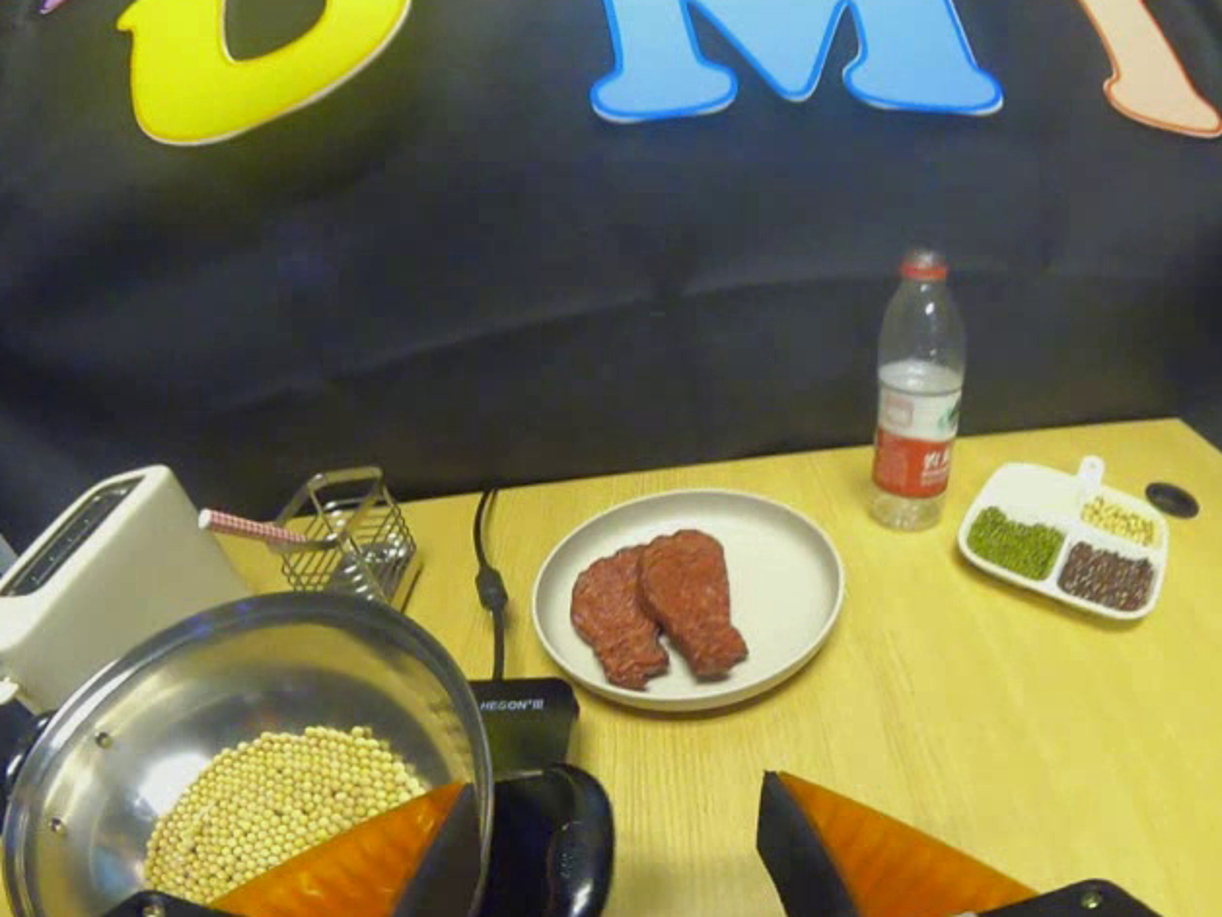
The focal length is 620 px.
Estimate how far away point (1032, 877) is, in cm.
20.9
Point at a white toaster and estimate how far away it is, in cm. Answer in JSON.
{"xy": [96, 579], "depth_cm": 27.7}
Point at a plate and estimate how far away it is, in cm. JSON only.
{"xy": [790, 550], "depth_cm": 44.6}
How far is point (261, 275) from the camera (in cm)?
44.5
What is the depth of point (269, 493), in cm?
59.1
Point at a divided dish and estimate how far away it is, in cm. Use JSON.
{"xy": [1065, 538], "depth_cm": 37.6}
